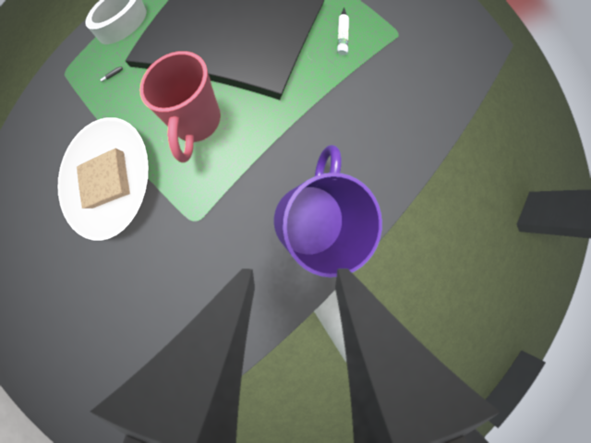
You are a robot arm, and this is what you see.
<question>Work out how far the bowl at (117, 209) is from the camera's viewpoint.
Options: 48.2 cm | 25.2 cm</question>
<answer>25.2 cm</answer>
<question>What is the depth gap between the gripper fingertips and the box at (232, 39), along the approach direction only?
Options: 12.9 cm | 89.7 cm | 24.6 cm | 47.0 cm</question>
<answer>24.6 cm</answer>
<question>Would you say the bowl is left or right of the gripper?
Options: left | right</question>
<answer>left</answer>
<question>gripper pushed 40 cm where it points... still short of the mug at (329, 220)?
Options: Yes | No</question>
<answer>No</answer>
<question>Between the mug at (175, 89) and the marker, which lies closer to the gripper fingers?
Options: the mug | the marker</question>
<answer>the mug</answer>
<question>Looking at the wrist feed, should the fingers be moved up or down to point at the plug?
Options: down | up</question>
<answer>up</answer>
<question>If I want the fingers aimed exactly at the roll of tape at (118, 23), how do I shift them without going forward?
Options: right 26.7 cm / up 25.3 cm | left 26.7 cm / down 25.3 cm | right 26.7 cm / down 25.3 cm | left 26.7 cm / up 25.3 cm</question>
<answer>left 26.7 cm / up 25.3 cm</answer>
<question>Can you confirm the box at (232, 39) lies to the right of the end effector?
Options: No | Yes</question>
<answer>No</answer>
